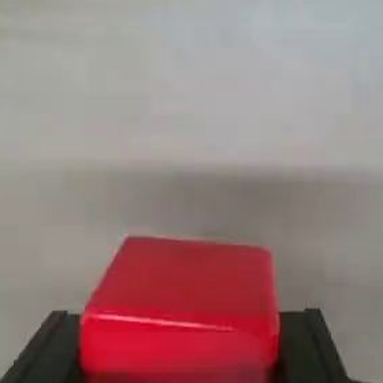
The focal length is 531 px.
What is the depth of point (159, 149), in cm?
27.6
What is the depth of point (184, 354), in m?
0.118
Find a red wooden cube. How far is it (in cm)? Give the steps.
Location: (178, 342)
Endpoints: (79, 349), (273, 367)
Apparent size = √((273 − 79)² + (367 − 349)²) = 195 px
Physical size ≈ 4.4 cm
Depth = focal length × physical size ÷ apparent size = 531 × 4.4 ÷ 195 = 12.0 cm
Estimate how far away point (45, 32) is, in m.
0.274
